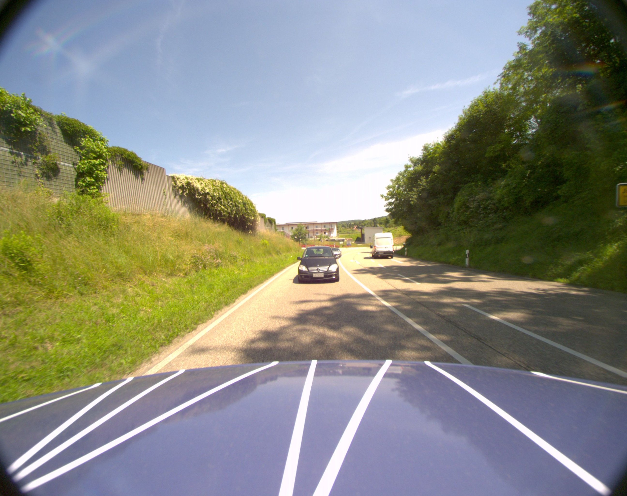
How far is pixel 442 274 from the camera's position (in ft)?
36.4

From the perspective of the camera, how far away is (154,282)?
273 inches

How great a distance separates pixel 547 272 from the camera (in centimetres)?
879

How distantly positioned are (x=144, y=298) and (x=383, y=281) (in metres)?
8.50

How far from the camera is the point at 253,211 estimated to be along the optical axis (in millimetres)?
22369

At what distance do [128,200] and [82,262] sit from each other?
8.78 meters

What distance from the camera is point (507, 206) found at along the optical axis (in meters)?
15.8

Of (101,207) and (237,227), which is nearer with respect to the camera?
(101,207)

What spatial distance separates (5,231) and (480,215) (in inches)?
954

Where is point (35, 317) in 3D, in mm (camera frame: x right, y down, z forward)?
(-4983, 1198, 3937)

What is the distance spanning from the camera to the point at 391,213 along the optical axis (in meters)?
39.8

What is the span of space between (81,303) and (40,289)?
699 mm

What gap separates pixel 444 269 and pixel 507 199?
7.27m

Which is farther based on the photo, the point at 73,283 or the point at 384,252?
the point at 384,252

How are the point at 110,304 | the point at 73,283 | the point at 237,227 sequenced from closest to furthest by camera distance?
the point at 73,283 → the point at 110,304 → the point at 237,227

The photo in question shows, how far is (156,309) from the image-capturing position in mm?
5829

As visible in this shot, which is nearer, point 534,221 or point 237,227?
point 534,221

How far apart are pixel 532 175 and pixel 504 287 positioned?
11.1 m

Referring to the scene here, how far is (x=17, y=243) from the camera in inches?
170

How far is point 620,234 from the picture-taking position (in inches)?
304

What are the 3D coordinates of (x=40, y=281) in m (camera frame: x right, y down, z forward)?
(-5.35, 0.60, 4.29)

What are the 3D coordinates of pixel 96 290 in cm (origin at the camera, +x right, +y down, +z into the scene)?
(-536, 99, 541)

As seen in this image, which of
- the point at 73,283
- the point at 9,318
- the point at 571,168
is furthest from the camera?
the point at 571,168
